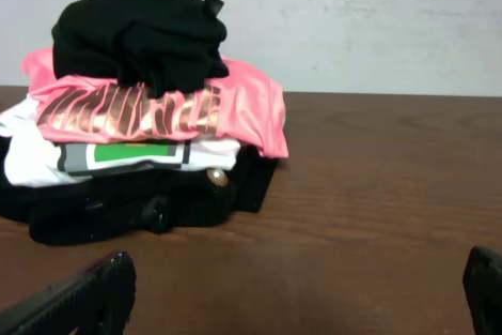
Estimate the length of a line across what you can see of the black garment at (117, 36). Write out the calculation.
Actual size: about 16.1 cm
Opposite edges: (53, 40), (226, 31)
Size in pixels = sqrt((226 - 53)^2 + (40 - 31)^2) = 173 px
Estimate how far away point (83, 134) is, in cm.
29.7
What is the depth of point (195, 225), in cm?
33.3
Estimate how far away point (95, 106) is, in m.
0.31
